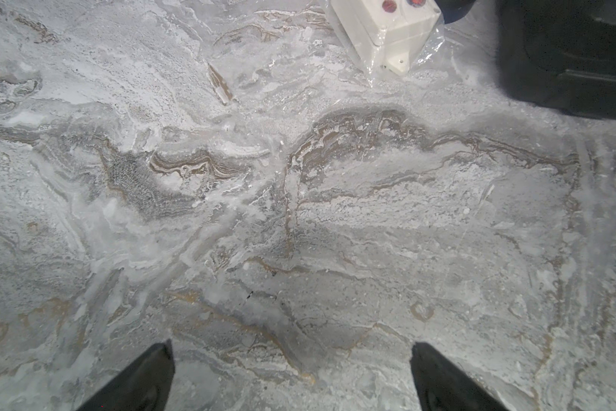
**Question:** Left/right offset of the black case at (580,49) with respect to the end effector? (Unit: inches) Format: JSON Count right as positive.
**Answer:** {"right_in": 7.2}

**Question:** What's the approach-axis offset to the black case from the fingertips? (Unit: inches) Format: JSON
**Answer:** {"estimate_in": 4.9}

